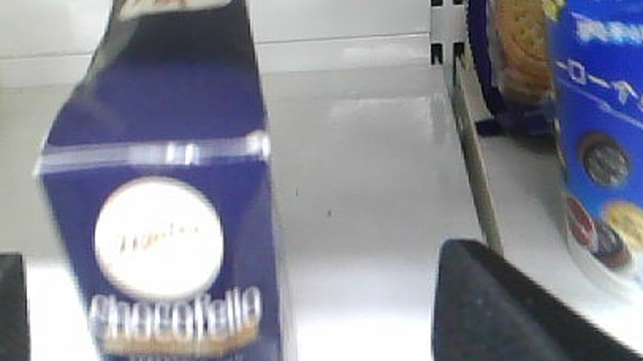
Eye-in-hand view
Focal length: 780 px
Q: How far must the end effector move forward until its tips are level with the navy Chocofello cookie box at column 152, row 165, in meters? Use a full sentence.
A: In the gripper's forward direction, the gap from the tips to the navy Chocofello cookie box at column 152, row 165 measures 0.021 meters.
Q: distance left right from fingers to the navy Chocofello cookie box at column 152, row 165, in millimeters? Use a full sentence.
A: The sideways correction needed to align the end effector with the navy Chocofello cookie box at column 152, row 165 is 13 millimeters to the left.
